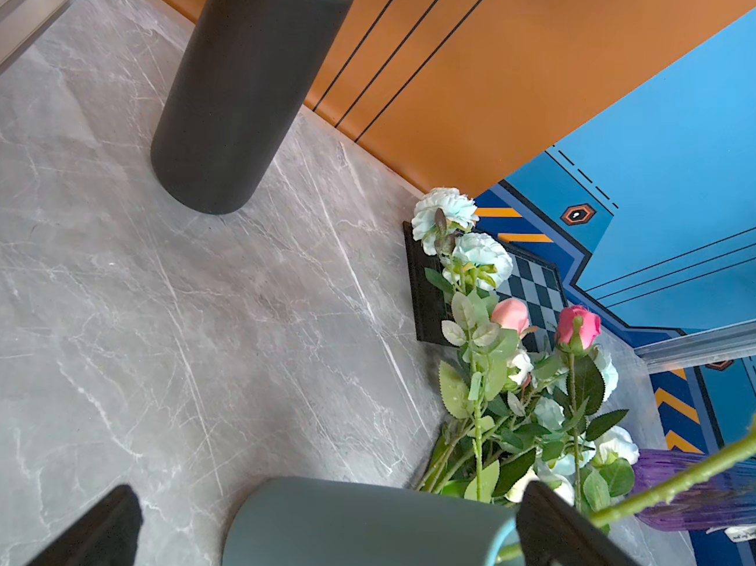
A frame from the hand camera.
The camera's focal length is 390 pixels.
(1) Relative to my gripper, is the black vase at (x=268, y=25) on the left or the right?
Solution: left
(2) To have my jaws aim straight at the black vase at (x=268, y=25), which way in my camera view: up or down?
Solution: up
(3) How far is the black vase at (x=268, y=25) beyond where the jaws currently end, along the gripper axis in centimeters?
Solution: around 20.7 cm
